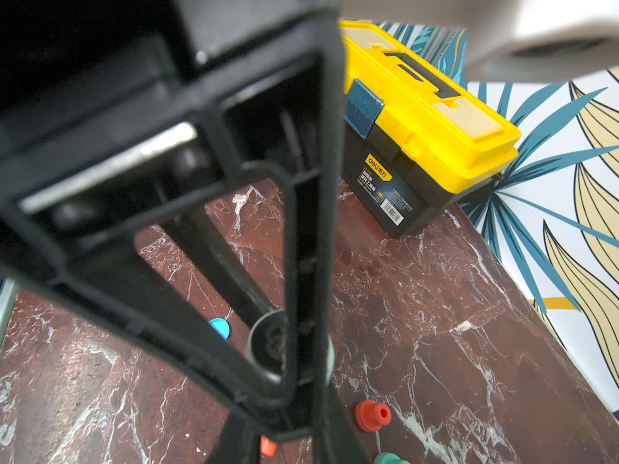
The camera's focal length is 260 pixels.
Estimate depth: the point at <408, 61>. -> 0.450 m
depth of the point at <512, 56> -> 0.069 m
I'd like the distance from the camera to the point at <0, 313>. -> 0.230 m
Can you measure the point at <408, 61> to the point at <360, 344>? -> 0.426 m
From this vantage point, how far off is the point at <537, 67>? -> 0.073 m
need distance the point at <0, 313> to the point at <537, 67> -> 0.415 m
